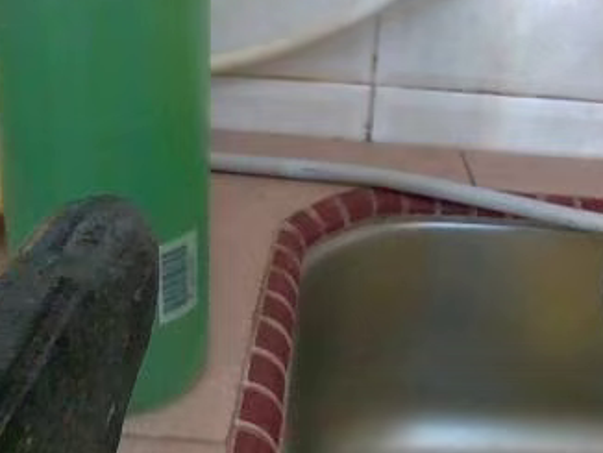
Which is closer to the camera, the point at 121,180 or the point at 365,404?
the point at 121,180

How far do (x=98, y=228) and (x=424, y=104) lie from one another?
382 millimetres

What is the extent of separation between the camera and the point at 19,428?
0.208 feet

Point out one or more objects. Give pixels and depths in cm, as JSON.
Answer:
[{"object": "bottle", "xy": [98, 152], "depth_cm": 19.4}]

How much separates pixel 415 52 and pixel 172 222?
0.268 metres

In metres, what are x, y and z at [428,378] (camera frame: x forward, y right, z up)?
(0.416, 0.070, -0.083)

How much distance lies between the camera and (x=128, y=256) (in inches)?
3.55

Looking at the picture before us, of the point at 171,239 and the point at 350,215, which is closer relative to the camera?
the point at 171,239

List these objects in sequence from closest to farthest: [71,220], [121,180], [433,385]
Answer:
[71,220] → [121,180] → [433,385]

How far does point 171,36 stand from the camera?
0.621 feet

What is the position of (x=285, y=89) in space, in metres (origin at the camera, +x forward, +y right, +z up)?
(0.450, -0.010, 0.084)

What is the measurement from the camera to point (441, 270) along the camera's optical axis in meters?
0.394

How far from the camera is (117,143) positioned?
19.4cm

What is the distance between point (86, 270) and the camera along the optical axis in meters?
0.080

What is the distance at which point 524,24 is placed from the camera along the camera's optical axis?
1.402 ft

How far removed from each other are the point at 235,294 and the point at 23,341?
232 mm

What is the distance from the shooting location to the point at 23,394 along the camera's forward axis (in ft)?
0.210

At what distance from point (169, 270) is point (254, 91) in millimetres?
252
